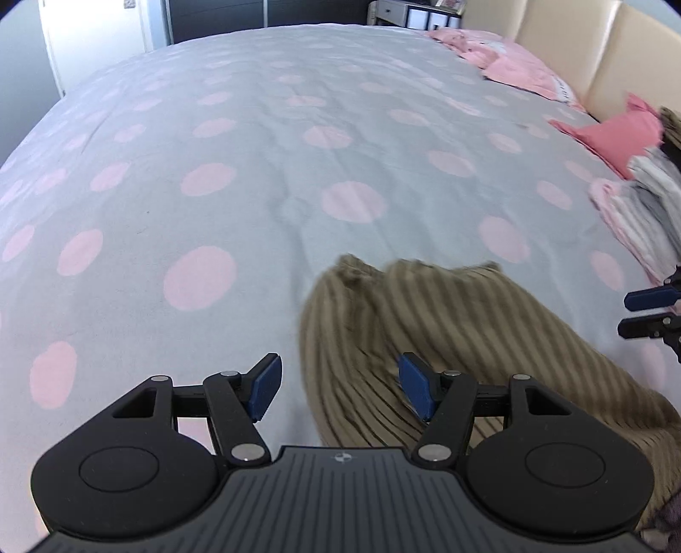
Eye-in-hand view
**What's the camera's distance to pixel <286, 59> in meters? Roughly is fine. Digits only.**
0.68

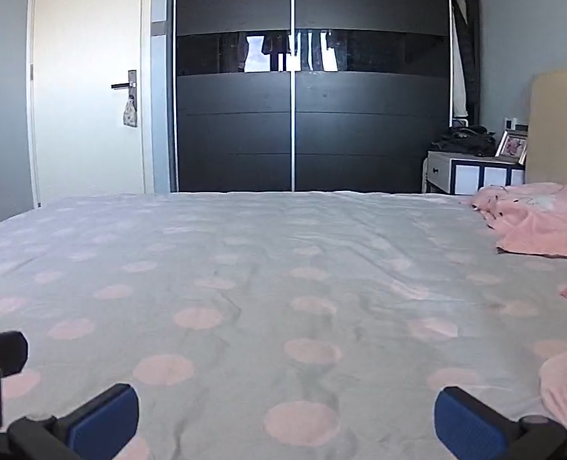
**What's the camera's distance to pixel <270, 137> in meters? Roughly is fine. Digits only.**
2.62

